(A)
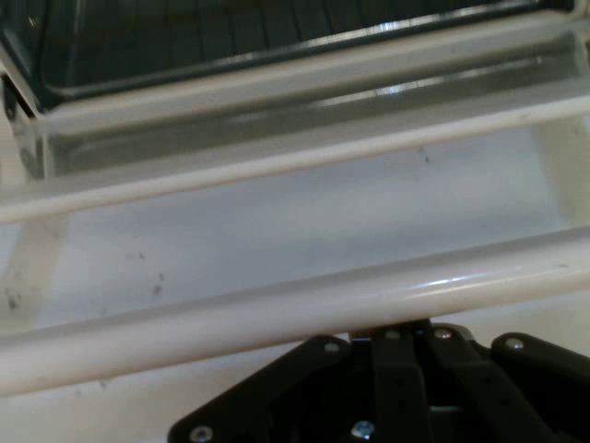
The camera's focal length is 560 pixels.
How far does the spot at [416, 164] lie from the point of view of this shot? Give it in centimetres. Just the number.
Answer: 38.7
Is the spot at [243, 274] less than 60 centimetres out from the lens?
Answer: yes
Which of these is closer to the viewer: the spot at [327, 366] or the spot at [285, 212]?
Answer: spot at [327, 366]
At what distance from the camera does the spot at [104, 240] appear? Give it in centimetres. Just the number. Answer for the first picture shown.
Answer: 38.9
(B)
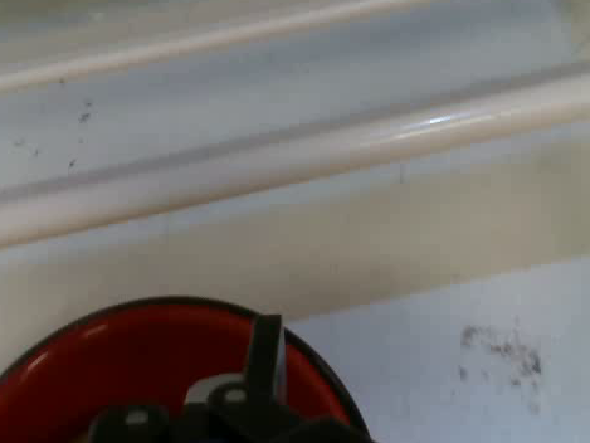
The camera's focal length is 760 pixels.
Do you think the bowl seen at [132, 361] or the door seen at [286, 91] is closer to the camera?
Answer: bowl
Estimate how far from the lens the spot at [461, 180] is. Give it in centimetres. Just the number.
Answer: 38.6
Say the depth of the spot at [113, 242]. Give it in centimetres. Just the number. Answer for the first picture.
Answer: 38.7
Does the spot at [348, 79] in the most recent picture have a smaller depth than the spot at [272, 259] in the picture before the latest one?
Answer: no
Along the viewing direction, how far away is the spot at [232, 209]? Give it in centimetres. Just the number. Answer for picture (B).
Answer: 39.2
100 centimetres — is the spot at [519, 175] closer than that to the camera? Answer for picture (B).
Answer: yes
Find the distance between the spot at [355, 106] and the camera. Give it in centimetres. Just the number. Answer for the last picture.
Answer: 41.0
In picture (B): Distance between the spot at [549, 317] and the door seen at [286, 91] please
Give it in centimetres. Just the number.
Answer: 18.2
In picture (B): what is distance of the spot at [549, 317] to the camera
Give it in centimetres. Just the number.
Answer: 34.9
